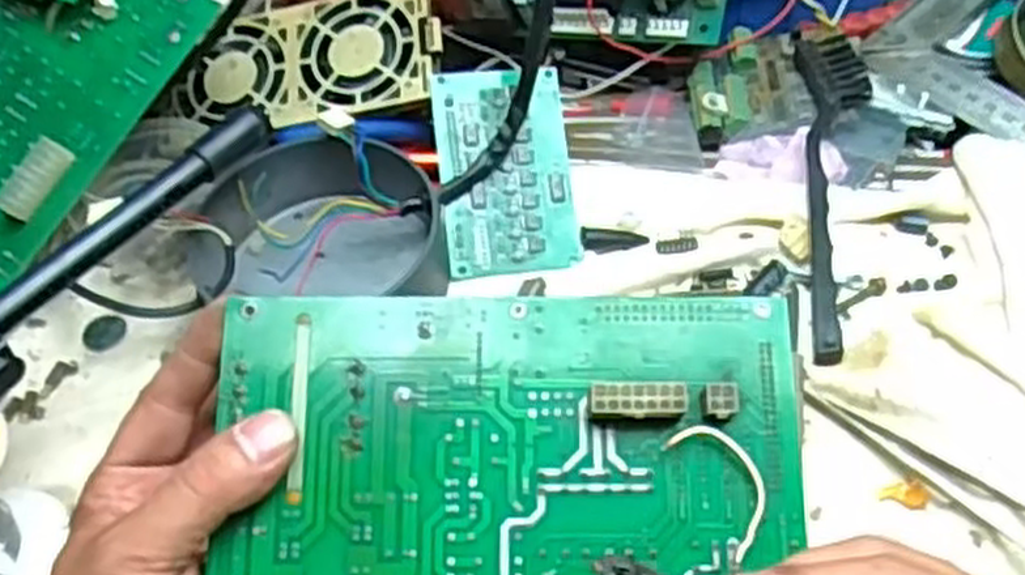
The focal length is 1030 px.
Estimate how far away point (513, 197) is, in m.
0.465
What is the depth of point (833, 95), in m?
0.453
